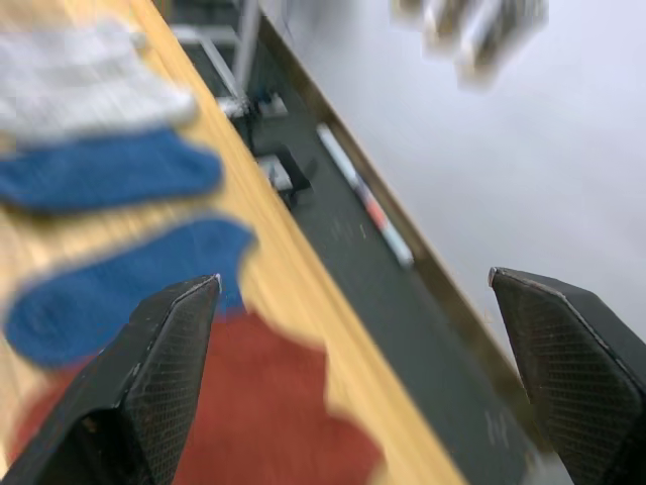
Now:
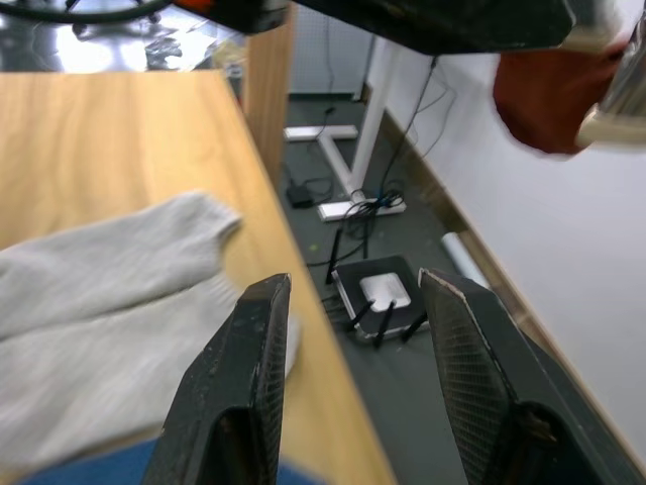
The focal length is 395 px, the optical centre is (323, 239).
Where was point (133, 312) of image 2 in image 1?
[75, 88]
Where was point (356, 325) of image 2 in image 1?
hidden
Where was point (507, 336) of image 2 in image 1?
on the gripper
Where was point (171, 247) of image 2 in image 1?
[91, 57]
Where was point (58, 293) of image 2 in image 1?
[14, 75]
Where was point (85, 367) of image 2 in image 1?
[52, 111]
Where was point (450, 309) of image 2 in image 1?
on the gripper
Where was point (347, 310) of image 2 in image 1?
hidden
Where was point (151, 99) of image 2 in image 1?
out of view
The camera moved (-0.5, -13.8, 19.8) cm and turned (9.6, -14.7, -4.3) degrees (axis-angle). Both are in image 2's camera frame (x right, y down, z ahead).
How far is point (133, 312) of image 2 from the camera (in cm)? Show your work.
Match in image 1: (75, 88)
Lens distortion: small
Corrected for the turn = (75, 88) rotated by (-9.6, 14.7, 4.3) degrees = (214, 160)
Parallax in y = 160 - 312 = -152 px
Pixels from centre = 160 - 239 = -79 px
Depth = (focal length × move down - pixels from centre × move ahead) / parallax = (395 × (-13.8) - (-79) × 19.8) / (-152) = (-5451 - (-1564.2)) / (-152) = -3886.8 / (-152) = 25.6 cm
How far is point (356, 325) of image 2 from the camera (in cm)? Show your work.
Match in image 1: hidden, so can't triangulate
Depth ≈ 101.3 cm
